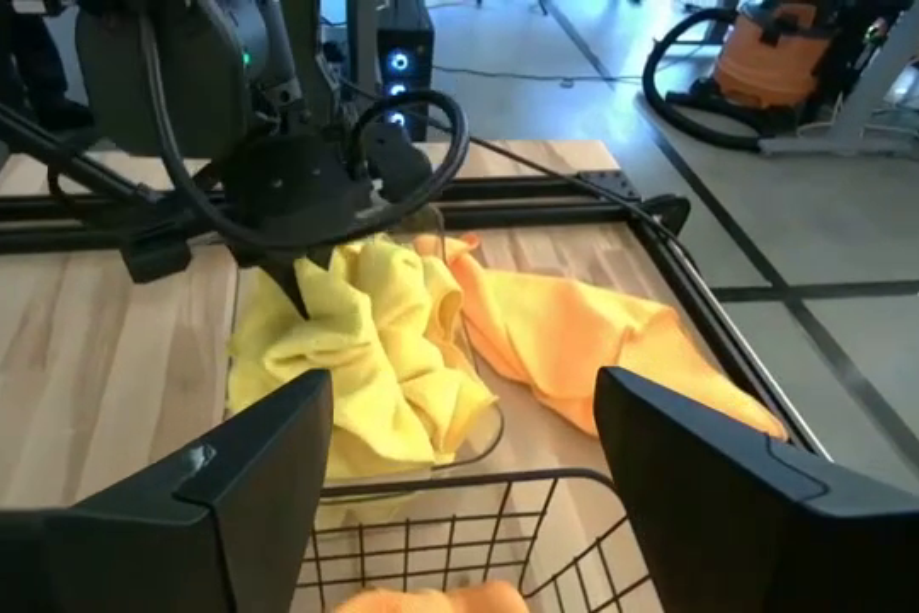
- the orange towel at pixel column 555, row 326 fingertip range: 393 mm.
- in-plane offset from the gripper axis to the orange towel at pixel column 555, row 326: Right: 103 mm, down: 136 mm.
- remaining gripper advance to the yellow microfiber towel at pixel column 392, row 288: 254 mm.
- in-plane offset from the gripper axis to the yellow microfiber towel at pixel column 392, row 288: Left: 33 mm, down: 66 mm.
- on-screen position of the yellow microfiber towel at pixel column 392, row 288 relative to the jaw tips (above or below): Above.
